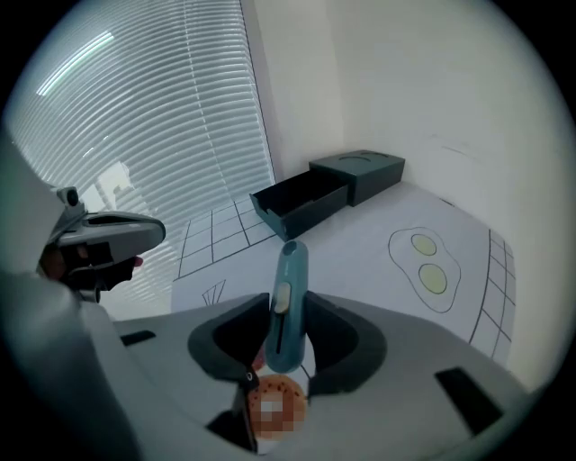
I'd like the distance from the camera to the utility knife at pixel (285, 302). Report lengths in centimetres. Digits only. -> 9.4
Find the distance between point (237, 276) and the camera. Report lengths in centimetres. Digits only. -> 18.0
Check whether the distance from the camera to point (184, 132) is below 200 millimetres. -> no
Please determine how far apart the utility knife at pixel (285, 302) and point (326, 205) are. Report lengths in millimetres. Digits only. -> 174
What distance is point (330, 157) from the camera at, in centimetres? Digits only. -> 32.9
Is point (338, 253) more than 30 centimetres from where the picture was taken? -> no
